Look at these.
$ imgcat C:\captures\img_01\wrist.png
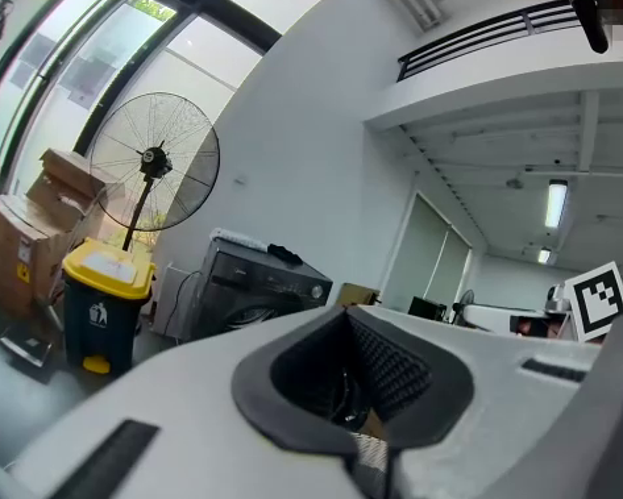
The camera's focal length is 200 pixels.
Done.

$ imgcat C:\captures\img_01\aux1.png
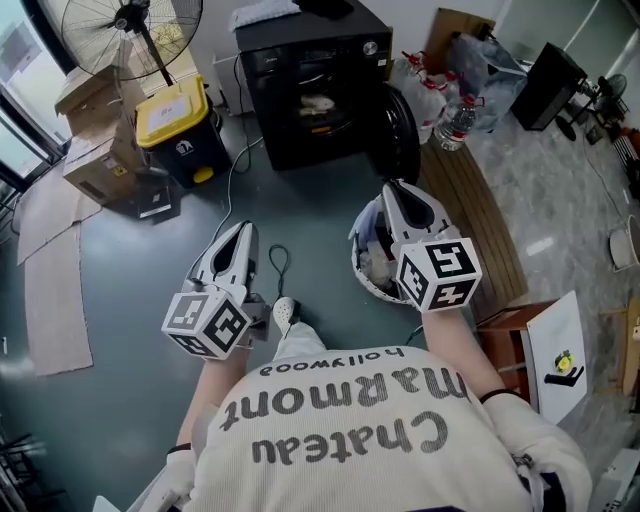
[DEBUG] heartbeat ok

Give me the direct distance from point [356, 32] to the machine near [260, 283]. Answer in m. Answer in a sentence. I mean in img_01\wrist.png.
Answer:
It's about 2.58 meters.
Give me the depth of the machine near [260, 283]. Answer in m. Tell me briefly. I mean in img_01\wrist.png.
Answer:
Depth: 0.83 meters.
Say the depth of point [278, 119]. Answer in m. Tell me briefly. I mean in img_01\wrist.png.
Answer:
About 1.35 meters.
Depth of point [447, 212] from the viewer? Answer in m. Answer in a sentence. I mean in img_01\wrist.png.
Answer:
Its depth is about 2.91 meters.
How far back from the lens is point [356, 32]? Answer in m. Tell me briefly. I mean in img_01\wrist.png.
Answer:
Around 1.34 meters.
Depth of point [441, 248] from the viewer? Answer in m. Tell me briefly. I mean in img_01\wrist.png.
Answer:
Depth: 3.35 meters.
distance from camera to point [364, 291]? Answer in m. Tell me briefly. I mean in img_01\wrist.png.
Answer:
Around 2.24 meters.
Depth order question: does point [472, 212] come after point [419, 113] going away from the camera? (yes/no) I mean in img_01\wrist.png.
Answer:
yes
